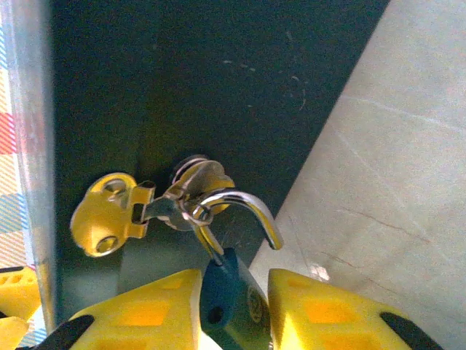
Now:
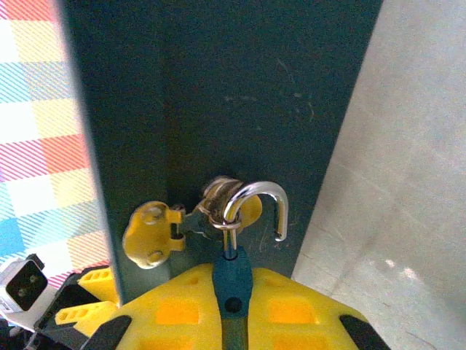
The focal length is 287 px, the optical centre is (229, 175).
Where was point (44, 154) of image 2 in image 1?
out of view
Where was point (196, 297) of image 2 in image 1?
moved
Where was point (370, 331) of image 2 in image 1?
on the gripper
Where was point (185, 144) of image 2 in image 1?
moved
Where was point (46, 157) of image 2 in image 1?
out of view
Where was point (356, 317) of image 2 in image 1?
on the gripper
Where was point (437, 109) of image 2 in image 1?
out of view
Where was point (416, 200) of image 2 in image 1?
out of view
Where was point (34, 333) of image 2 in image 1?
out of view
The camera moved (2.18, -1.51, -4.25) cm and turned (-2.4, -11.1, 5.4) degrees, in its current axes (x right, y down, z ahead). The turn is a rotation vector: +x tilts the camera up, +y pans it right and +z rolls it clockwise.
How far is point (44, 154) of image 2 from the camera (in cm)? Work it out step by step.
Match in image 1: out of view, so can't triangulate
Estimated depth ≈ 69.1 cm
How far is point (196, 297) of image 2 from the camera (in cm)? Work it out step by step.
Match in image 1: it moved, so can't triangulate
Estimated depth ≈ 7.1 cm
